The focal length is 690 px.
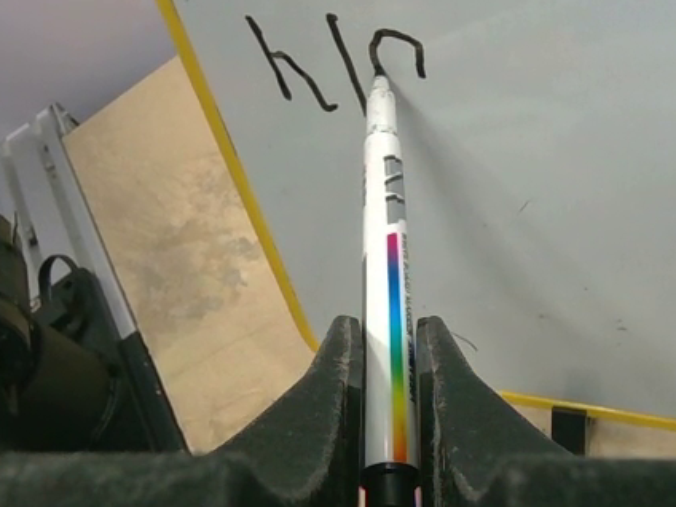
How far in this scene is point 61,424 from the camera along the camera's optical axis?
349 millimetres

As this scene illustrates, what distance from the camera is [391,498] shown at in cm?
10.9

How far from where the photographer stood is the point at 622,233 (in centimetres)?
20.7

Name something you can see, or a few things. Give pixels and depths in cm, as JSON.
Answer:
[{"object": "started stroke", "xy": [377, 56], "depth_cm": 21.1}, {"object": "white marker", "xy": [389, 265], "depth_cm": 15.3}]

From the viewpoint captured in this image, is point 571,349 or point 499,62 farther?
point 571,349

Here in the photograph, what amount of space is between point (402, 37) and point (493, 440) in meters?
0.150

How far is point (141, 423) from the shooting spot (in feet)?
1.235

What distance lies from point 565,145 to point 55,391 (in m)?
0.268

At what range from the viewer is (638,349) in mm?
233

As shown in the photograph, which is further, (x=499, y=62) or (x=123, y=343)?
(x=123, y=343)

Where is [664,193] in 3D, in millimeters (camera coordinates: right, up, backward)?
(94, 17, -192)

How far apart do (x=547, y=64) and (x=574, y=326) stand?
0.323 feet

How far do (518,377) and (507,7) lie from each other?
0.148 metres

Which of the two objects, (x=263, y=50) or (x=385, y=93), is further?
(x=263, y=50)

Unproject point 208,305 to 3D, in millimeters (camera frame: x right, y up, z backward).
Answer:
(-75, -30, -412)

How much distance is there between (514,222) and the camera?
0.737 feet

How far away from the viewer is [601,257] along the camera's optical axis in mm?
216

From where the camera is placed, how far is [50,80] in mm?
583
